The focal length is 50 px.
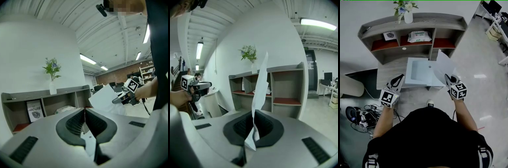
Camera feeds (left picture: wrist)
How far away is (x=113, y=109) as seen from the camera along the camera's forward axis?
0.968 feet

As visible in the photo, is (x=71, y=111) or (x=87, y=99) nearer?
(x=71, y=111)

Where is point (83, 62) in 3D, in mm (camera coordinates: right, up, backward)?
(-56, 1394, -3059)

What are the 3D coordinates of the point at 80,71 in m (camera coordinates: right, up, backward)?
(-0.060, 0.214, -0.843)

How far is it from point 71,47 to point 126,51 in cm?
328.4

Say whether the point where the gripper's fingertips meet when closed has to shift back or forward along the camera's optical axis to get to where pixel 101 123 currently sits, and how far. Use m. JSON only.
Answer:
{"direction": "back", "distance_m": 0.052}

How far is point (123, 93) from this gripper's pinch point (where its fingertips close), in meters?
0.301

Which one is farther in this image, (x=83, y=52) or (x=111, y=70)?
(x=111, y=70)

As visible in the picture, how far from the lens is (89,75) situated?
4770 mm

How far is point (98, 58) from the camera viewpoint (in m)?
2.959

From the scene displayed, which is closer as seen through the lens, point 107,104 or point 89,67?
point 107,104

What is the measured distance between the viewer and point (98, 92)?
1.121 ft

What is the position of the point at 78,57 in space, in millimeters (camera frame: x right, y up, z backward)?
(-100, 515, -897)

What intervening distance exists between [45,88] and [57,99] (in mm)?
167

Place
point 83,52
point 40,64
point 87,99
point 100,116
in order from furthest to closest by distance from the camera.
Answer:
point 83,52 > point 87,99 > point 40,64 > point 100,116

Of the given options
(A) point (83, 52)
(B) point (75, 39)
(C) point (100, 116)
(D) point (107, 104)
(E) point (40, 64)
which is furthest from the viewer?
(A) point (83, 52)

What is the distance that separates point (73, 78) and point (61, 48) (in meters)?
0.514

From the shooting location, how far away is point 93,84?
15.767 ft

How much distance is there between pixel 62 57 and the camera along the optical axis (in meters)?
0.630

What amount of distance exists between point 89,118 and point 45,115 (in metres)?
0.384

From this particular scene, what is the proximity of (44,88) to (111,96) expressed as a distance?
1.938 feet

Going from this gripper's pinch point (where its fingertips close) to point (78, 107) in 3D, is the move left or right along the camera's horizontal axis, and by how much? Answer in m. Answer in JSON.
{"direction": "left", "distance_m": 0.072}

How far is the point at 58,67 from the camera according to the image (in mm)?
362

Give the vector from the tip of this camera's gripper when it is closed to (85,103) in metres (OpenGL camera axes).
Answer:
(0.008, -0.252, -0.648)

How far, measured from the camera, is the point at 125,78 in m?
3.895

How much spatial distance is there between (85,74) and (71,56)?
12.210 ft

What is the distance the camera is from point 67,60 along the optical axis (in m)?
0.684
